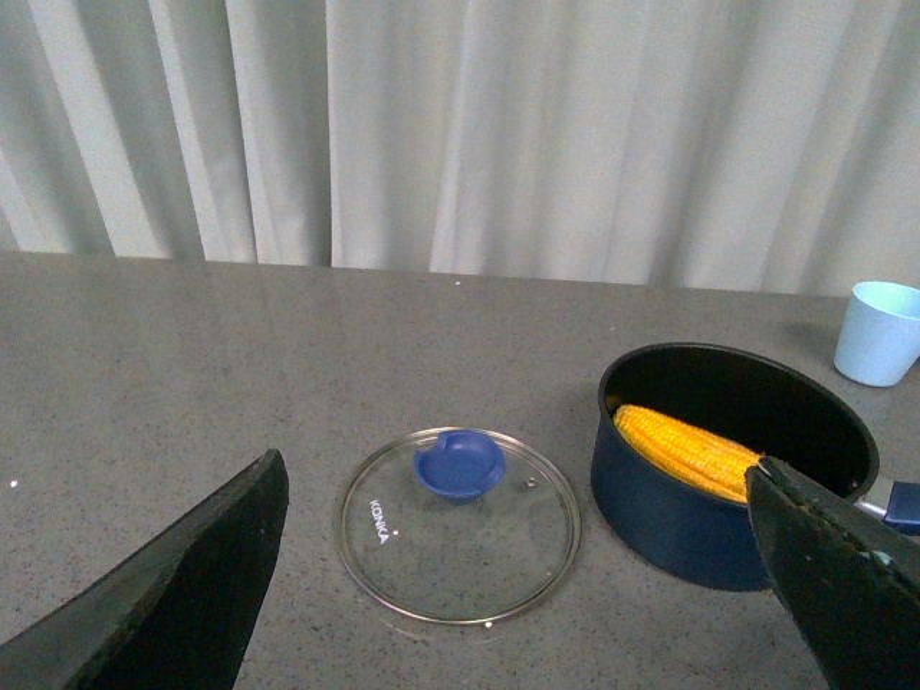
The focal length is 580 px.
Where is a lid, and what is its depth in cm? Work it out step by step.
Position in the image: (457, 523)
Opposite edges: (337, 526), (580, 526)
Apparent span = 580 - 337 = 243 px
True span ≈ 16.6 cm
Distance = focal length × true span / apparent span = 580 × 16.6 / 243 = 39.6 cm
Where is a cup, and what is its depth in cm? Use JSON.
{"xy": [880, 334], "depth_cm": 52.9}
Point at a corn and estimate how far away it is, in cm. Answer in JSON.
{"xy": [707, 460], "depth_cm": 34.3}
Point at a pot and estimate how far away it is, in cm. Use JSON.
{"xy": [736, 394], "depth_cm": 44.6}
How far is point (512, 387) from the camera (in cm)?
53.9
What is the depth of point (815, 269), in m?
0.738
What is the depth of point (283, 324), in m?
0.641
